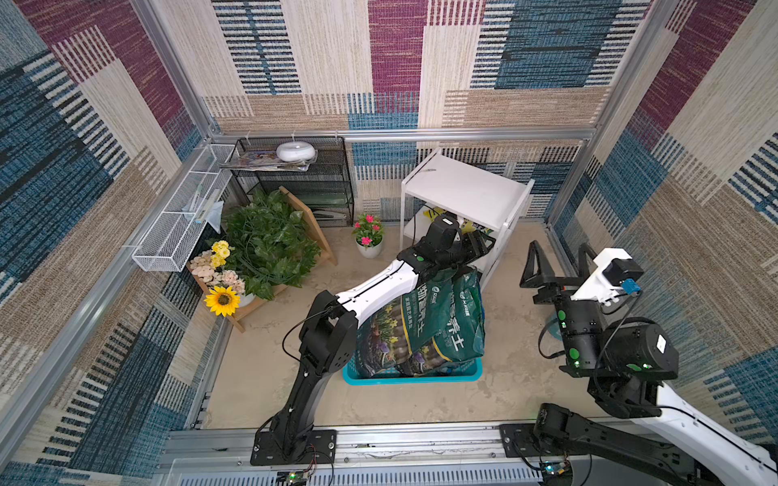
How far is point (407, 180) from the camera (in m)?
0.82
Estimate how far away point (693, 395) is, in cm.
69.0
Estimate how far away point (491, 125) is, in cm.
96.0
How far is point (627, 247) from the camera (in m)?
0.87
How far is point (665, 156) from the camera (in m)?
0.74
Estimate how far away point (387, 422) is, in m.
0.79
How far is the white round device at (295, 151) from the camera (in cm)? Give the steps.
Physical span ≈ 11.5 cm
Edges: (275, 151), (315, 151)
Apparent span = 315 − 275 = 40 px
Focal length ≈ 310 px
Depth = focal length × physical span / apparent span = 310 × 11.5 / 40 = 89.1 cm
